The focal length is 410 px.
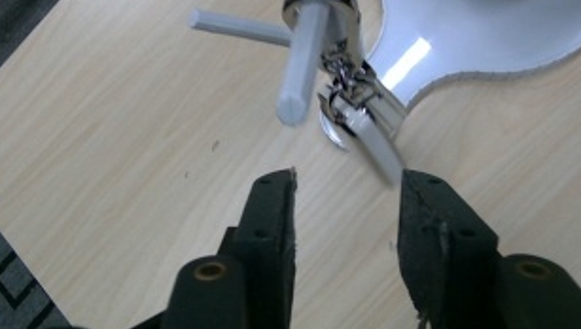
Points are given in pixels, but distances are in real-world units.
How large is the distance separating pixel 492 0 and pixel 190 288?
0.298 metres

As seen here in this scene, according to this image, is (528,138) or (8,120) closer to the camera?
(528,138)

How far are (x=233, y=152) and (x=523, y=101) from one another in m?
0.215

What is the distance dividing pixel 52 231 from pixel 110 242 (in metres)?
0.056

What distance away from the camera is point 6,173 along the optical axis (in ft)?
1.209

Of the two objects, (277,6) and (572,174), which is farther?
(277,6)

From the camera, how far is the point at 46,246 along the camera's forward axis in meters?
0.351

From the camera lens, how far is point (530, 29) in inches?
10.74

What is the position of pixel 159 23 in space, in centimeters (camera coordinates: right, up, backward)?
(-10.9, 11.8, -35.3)

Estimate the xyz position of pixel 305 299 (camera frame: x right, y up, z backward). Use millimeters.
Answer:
(11, -99, -298)

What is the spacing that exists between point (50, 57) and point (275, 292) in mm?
382

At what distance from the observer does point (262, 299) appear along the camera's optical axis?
0.076 meters

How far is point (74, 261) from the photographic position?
0.343m

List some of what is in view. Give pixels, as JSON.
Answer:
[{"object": "ring", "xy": [349, 104]}]

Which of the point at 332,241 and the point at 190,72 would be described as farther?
the point at 190,72

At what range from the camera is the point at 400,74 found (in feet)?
0.949

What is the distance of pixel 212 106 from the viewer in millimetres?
333

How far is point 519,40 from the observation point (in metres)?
0.274
